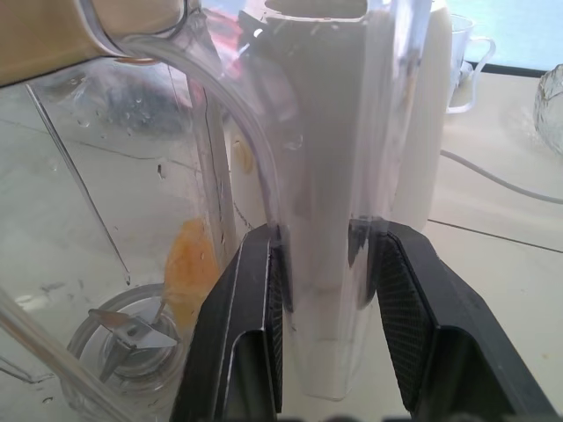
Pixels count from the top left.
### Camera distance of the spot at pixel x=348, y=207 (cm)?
About 7.5 cm.

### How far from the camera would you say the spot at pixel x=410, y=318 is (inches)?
Around 2.5 in.

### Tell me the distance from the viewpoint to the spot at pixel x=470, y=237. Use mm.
The depth is 264 mm.

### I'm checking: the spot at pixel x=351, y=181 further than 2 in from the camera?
Yes.

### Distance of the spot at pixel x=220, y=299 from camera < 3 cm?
No.

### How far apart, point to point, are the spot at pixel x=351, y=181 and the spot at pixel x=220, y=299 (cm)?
My estimate is 3.6 cm.

